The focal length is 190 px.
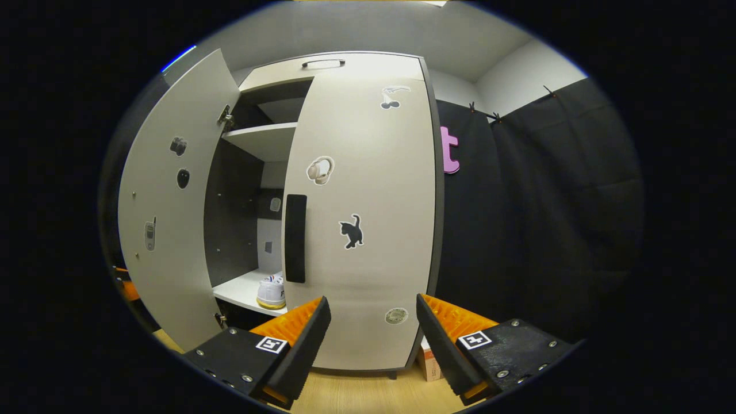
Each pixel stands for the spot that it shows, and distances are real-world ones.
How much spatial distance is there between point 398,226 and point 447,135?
808mm

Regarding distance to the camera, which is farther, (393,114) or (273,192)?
(273,192)

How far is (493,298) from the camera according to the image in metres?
0.730

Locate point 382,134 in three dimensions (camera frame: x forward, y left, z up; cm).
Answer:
(29.3, -2.4, 15.2)

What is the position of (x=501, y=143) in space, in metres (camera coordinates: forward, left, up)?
(0.844, -0.833, 0.484)

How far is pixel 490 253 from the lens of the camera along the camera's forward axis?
77.1cm

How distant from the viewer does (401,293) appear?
0.912ft

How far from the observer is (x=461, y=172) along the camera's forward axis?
80.6cm

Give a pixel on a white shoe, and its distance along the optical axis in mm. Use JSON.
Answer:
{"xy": [271, 291], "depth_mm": 313}

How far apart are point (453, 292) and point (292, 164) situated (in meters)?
0.902

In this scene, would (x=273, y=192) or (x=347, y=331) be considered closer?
(x=347, y=331)

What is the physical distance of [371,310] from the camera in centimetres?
27.2

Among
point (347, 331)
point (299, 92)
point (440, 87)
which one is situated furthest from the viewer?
point (440, 87)

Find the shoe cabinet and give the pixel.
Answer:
(330, 63)

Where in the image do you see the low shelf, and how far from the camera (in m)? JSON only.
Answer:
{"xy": [238, 295], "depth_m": 0.330}

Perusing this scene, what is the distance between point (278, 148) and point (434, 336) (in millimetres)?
597

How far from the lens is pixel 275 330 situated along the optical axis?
0.078m

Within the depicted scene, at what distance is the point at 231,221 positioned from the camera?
453mm

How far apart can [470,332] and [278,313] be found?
1.228 ft

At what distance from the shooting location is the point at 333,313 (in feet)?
0.869
